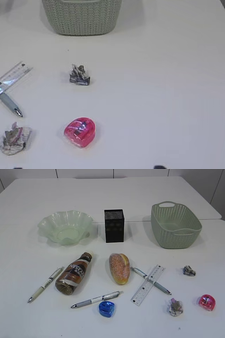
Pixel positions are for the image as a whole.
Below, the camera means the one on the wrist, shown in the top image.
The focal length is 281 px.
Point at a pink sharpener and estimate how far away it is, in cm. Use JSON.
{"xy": [80, 131], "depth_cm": 38.1}
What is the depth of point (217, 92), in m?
0.439
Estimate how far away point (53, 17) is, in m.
0.512
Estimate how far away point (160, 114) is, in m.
0.416
